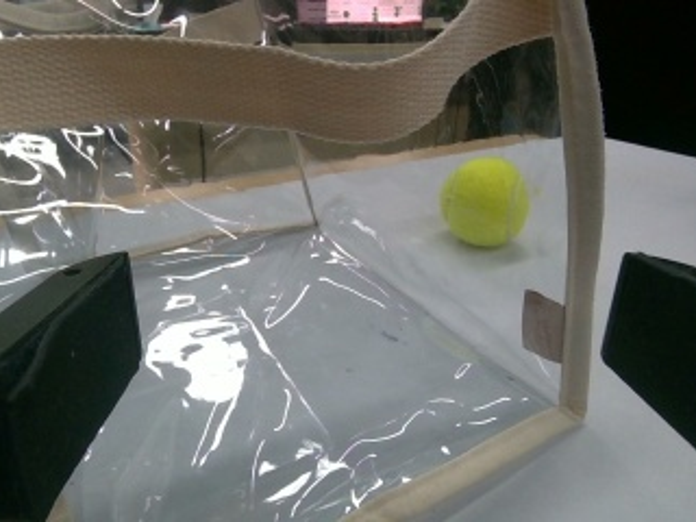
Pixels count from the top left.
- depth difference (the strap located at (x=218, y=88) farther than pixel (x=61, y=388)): 4.5 cm
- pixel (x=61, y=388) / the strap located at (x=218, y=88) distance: 7.4 cm
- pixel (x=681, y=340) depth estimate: 8.3 cm
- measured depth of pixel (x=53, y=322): 6.2 cm
